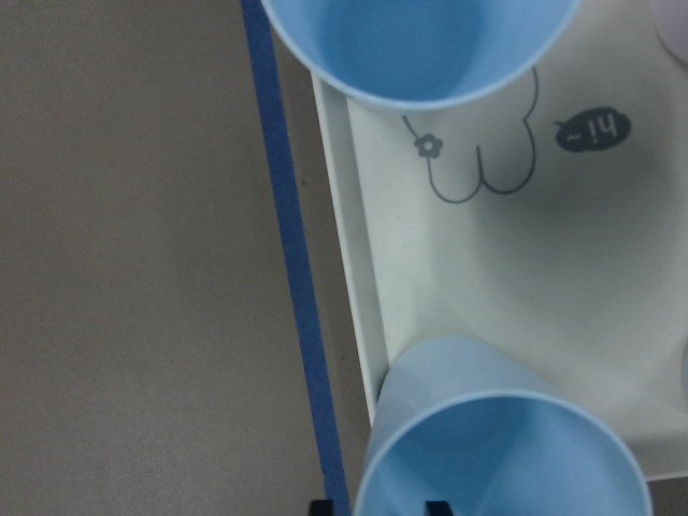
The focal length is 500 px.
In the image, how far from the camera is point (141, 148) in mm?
201

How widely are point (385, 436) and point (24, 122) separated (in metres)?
0.188

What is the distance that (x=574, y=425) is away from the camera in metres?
0.153

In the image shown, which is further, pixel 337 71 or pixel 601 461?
pixel 337 71

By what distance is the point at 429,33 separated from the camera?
186 millimetres

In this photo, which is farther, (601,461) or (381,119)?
(381,119)

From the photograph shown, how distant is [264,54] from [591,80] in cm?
12.5

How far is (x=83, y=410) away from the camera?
0.217m

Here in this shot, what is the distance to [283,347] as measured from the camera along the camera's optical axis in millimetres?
210

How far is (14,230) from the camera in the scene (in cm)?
20.8

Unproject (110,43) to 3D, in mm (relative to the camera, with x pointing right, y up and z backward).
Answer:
(-93, 86, -197)

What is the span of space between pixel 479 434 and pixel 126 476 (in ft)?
0.509

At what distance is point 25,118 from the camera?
0.202 meters

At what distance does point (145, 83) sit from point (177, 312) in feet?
0.306

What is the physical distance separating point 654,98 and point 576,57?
3.3 cm

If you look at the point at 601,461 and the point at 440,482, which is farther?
the point at 440,482

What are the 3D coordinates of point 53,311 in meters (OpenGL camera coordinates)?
(-0.124, -0.021, -0.212)

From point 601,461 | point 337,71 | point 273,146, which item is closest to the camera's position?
point 601,461

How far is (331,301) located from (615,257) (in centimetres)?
11.4

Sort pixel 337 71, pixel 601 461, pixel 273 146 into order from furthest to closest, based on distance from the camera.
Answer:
pixel 273 146 > pixel 337 71 > pixel 601 461

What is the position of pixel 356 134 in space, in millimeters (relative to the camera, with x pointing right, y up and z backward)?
(5, 49, -195)

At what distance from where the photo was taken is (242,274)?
20.6cm

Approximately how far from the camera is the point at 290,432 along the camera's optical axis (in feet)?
0.705
